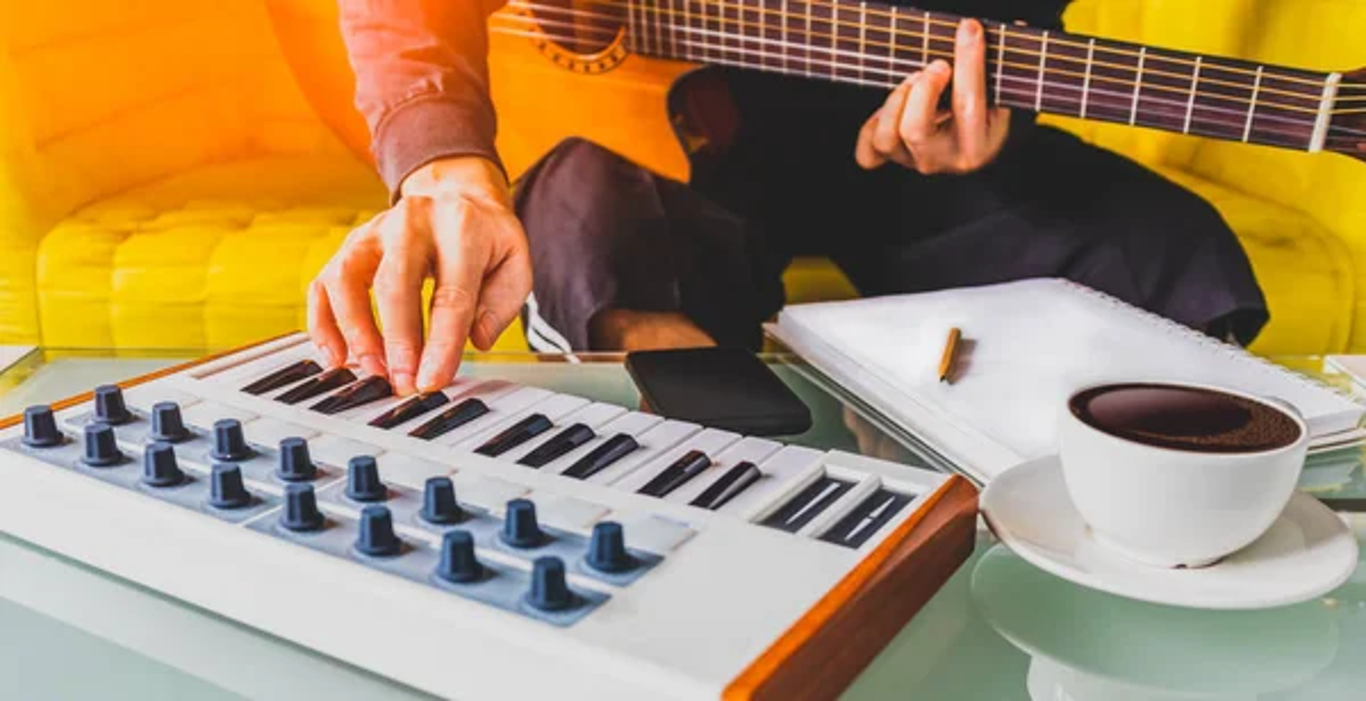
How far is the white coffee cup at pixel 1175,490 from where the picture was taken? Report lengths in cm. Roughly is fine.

Maybe 74 cm.

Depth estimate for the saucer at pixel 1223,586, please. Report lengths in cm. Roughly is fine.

About 76 cm.

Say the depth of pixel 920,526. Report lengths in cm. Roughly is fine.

It's about 78 cm away.

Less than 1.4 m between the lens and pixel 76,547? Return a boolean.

true

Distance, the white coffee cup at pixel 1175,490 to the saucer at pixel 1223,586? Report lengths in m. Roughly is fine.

approx 0.05 m

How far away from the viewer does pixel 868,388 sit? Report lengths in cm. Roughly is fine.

Somewhere near 101 cm.

